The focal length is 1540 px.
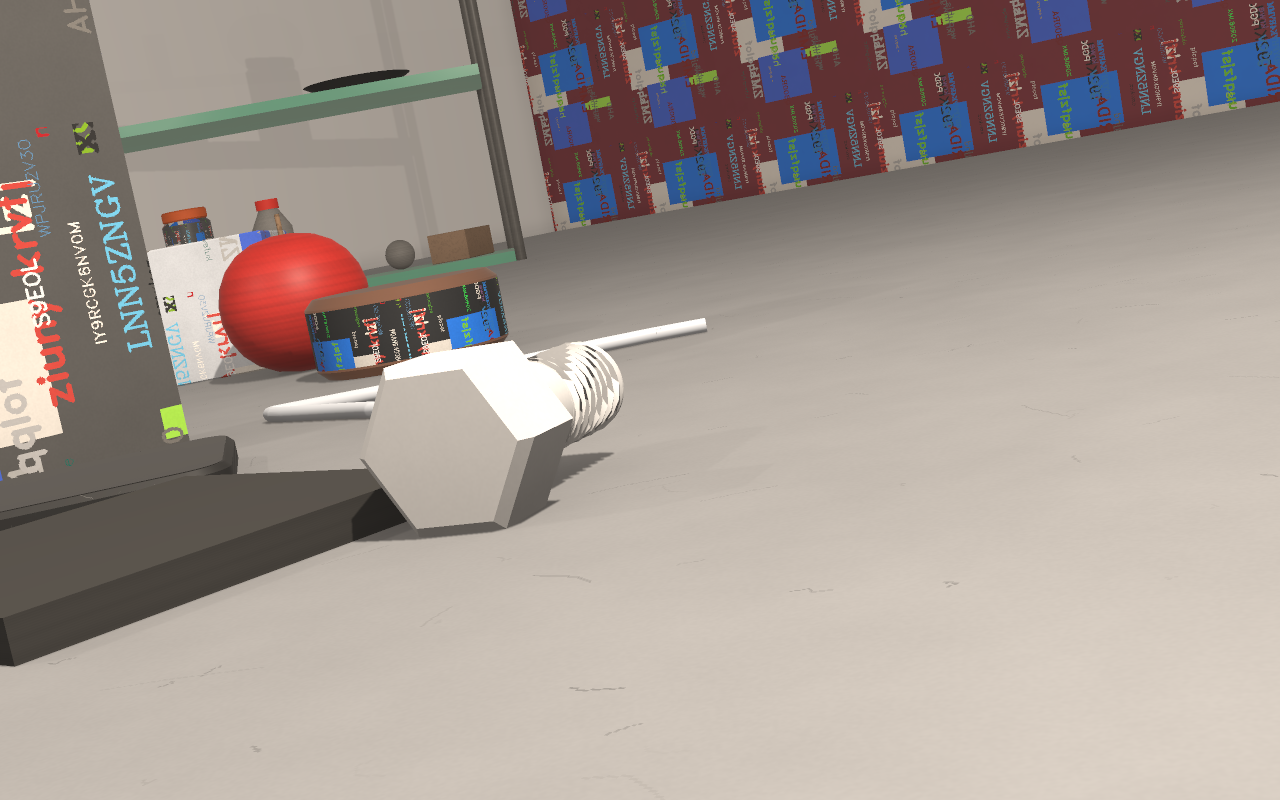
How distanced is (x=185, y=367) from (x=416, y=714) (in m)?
0.674

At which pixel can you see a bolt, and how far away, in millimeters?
[484, 430], 266 millimeters

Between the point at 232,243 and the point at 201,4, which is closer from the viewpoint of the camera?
the point at 232,243

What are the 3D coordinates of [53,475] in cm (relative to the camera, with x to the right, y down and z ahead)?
(-15.9, 2.0, 41.8)

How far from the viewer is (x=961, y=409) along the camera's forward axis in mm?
303

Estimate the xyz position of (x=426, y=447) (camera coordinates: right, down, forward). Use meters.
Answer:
(-0.038, 0.008, 0.271)

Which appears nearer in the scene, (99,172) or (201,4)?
(99,172)

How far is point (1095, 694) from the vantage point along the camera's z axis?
0.466ft

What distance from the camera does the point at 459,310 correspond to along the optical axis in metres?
0.644

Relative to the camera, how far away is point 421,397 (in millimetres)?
269

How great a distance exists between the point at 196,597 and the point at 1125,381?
178 millimetres

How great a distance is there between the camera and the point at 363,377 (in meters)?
0.645

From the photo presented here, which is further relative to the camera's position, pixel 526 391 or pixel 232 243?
pixel 232 243

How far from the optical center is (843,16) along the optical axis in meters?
3.860

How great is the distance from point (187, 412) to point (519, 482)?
0.408 meters

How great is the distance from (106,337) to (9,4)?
0.104 metres

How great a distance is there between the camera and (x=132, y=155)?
348.5 centimetres

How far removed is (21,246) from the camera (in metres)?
0.468
